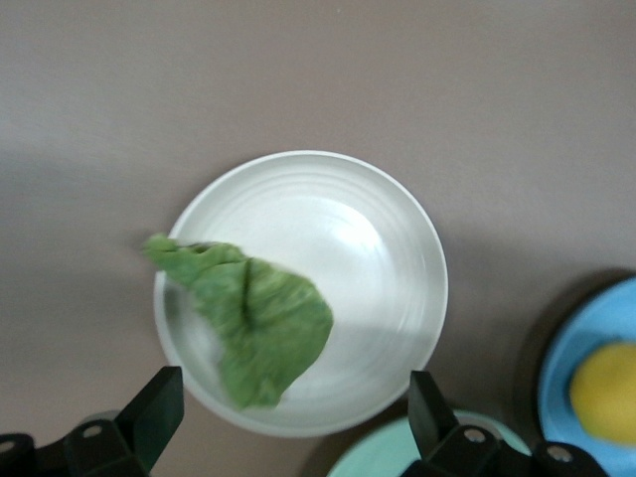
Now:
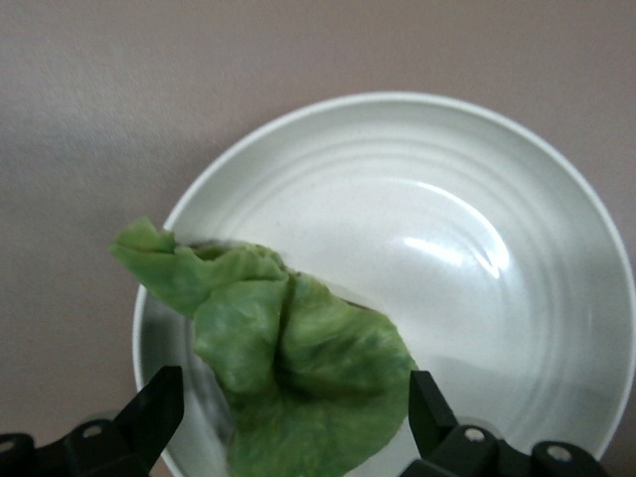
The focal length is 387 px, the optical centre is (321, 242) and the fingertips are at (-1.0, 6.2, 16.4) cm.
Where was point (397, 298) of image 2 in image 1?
[314, 267]
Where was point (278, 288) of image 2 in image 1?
[241, 267]
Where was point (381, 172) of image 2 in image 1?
[296, 192]
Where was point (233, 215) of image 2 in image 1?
[209, 225]
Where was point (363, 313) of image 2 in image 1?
[292, 277]
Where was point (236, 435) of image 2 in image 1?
[223, 355]
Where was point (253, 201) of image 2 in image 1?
[221, 216]
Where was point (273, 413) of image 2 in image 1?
[245, 341]
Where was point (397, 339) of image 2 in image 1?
[316, 292]
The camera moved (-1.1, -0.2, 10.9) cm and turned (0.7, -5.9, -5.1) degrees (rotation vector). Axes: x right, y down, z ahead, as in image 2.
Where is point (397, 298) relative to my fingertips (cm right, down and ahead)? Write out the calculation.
Match in image 1: (314, 267)
Lens distortion: small
Without the rotation = (314, 267) rotated by (-0.7, 5.9, 5.1) degrees = (351, 273)
Shift in x = 351 - 397 = -46 px
Pixels from centre = 351 - 321 = 30 px
Depth = (focal length * move right - pixels from centre * move ahead) / shift = (387 * (-1.1) - 30 * 10.9) / (-46) = (-425.7 - 327) / (-46) = -752.7 / (-46) = 16.4 cm
Right of the camera = (x - centre x) * depth / focal length = (397 - 321) * 16.4 / 387 = 3.2 cm
Down from the camera = (y - centre y) * depth / focal length = (298 - 242) * 16.4 / 387 = 2.4 cm
Offset = (right, down, depth) - fingertips = (3.2, 2.4, 16.4) - (-1.0, 6.2, 16.4) = (4.2, -3.8, 0.0) cm
Between the fingers? no
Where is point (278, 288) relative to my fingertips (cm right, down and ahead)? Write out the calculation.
Match in image 1: (241, 267)
Lens distortion: small
Without the rotation = (241, 267) rotated by (-0.7, 5.9, 5.1) degrees = (280, 266)
Shift in y = 266 - 288 = -22 px
Pixels from centre = 266 - 242 = 24 px
Depth = (focal length * move down - pixels from centre * move ahead) / shift = (387 * (-0.2) - 24 * 10.9) / (-22) = (-77.4 - 261.6) / (-22) = -339 / (-22) = 15.4 cm
Right of the camera = (x - centre x) * depth / focal length = (278 - 321) * 15.4 / 387 = -1.7 cm
Down from the camera = (y - centre y) * depth / focal length = (288 - 242) * 15.4 / 387 = 1.8 cm
Offset = (right, down, depth) - fingertips = (-1.7, 1.8, 15.4) - (-1.0, 6.2, 16.4) = (-0.7, -4.4, -1.0) cm
Between the fingers? no
